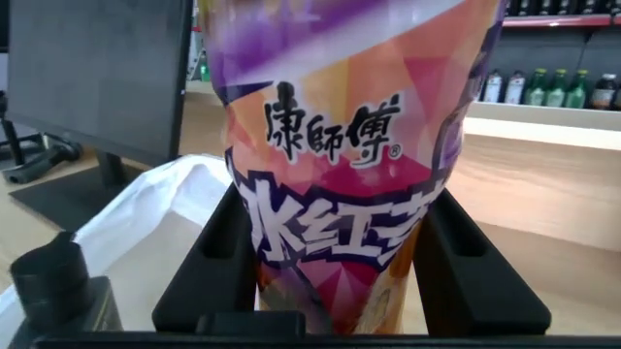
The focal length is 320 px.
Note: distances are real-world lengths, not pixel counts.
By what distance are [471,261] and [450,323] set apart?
0.051ft

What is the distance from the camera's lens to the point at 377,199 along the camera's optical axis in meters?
0.067

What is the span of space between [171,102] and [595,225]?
56.1 centimetres

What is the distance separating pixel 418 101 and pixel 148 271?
0.273 meters

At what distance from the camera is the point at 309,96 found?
56mm

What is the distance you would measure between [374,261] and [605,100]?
6.082 ft

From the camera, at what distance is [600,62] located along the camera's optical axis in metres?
1.528

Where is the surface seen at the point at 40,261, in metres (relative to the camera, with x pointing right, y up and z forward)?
(-0.142, -0.046, 0.166)

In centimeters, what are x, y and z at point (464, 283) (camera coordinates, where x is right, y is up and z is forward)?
(3.5, -2.5, 7.0)

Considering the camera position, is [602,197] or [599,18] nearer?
[602,197]

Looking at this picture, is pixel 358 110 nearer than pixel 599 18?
Yes

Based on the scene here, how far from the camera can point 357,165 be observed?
0.062m

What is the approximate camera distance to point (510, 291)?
6.8 centimetres

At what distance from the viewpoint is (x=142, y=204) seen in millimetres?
262

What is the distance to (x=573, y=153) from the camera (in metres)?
0.382

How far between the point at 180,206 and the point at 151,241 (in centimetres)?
3.8

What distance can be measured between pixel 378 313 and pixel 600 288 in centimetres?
40.3

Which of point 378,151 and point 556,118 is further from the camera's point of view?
point 556,118

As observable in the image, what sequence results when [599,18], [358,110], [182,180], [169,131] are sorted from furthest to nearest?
[599,18] → [169,131] → [182,180] → [358,110]

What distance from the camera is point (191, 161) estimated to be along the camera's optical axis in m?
0.265

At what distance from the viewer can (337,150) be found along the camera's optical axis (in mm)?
61

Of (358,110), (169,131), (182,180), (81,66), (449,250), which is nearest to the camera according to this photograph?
(358,110)

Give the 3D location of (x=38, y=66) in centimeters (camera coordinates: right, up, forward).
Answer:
(-51.5, 21.0, 59.7)
